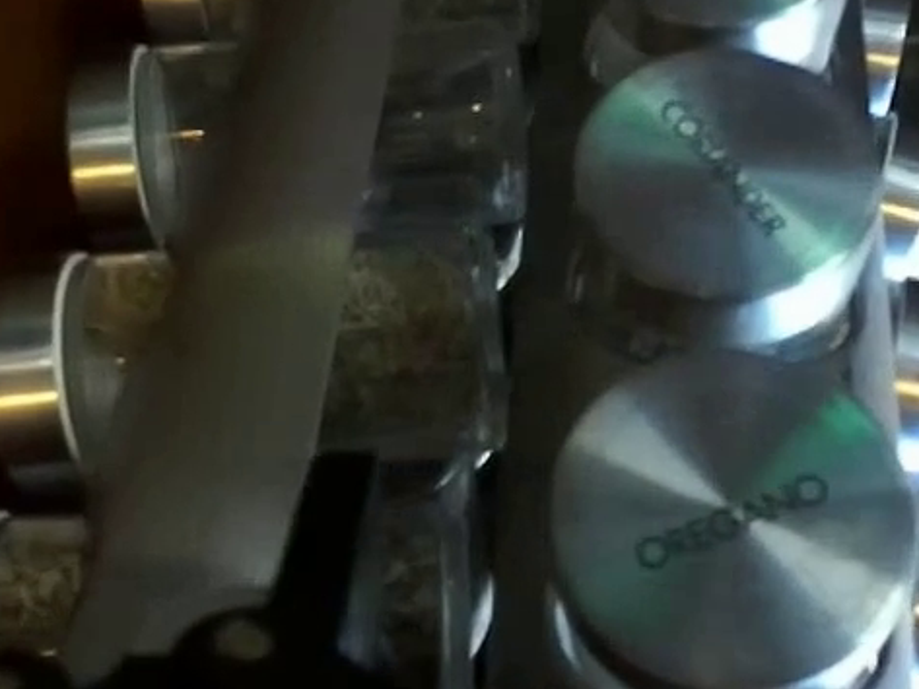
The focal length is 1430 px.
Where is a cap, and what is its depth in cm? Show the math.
Position in the image: (735, 528)
Opposite edges: (552, 536), (918, 536)
Size in the image = 918 - 552 = 366 px
Real size ~ 4.7 cm
Depth = focal length * real size / size in the image = 1430 * 4.7 / 366 = 18.4 cm
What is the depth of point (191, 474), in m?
0.233
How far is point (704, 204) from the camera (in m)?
0.210
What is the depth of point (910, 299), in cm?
31.8
